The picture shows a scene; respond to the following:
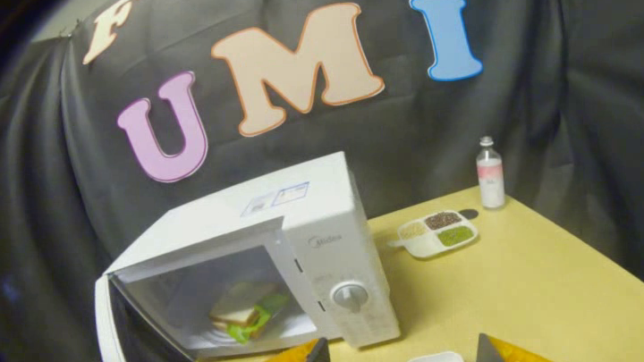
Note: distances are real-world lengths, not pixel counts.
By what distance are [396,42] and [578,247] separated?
651 millimetres

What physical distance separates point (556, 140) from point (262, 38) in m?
0.92

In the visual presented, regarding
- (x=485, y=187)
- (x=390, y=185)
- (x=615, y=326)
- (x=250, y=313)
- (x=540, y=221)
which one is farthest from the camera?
(x=390, y=185)

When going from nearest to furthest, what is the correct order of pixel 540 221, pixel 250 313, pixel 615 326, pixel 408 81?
pixel 615 326
pixel 250 313
pixel 540 221
pixel 408 81

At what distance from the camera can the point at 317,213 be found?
0.29 meters

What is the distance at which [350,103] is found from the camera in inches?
26.25

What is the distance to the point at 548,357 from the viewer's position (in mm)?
202

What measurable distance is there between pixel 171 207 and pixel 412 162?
2.287 feet

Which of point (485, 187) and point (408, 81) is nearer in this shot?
point (485, 187)

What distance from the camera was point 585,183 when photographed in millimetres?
643

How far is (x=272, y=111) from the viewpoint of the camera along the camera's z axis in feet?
2.21

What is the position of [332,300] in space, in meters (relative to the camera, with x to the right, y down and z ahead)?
(0.007, 0.158, 0.312)

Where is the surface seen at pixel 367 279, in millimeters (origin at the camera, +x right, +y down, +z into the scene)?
(48, 126, 305)

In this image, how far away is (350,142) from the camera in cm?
70.0

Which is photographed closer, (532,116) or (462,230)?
(462,230)

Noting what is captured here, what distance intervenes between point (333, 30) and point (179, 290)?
72.5cm

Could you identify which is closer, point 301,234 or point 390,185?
point 301,234

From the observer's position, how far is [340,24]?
595 mm

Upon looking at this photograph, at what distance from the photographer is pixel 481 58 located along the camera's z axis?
613 millimetres

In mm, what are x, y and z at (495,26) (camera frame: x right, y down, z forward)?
(418, -514, 570)

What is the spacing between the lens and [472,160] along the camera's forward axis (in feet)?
2.32

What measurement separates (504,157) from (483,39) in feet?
1.30

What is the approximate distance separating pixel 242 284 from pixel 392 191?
45.9 cm
